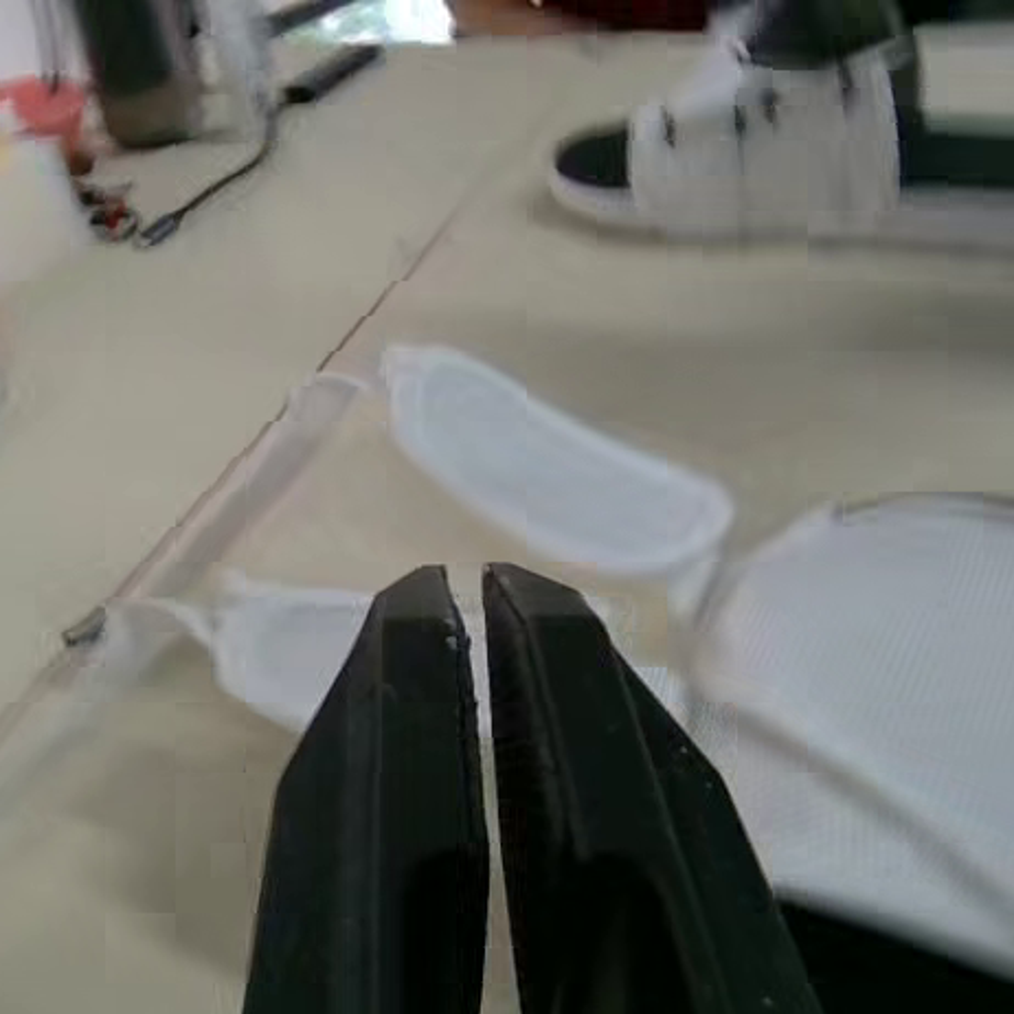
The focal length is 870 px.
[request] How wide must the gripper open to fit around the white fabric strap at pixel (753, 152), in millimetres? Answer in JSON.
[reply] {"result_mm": 66}
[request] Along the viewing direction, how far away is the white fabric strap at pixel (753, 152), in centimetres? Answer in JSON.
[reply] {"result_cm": 36.0}
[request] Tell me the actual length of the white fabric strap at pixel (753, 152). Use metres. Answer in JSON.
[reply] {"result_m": 0.105}
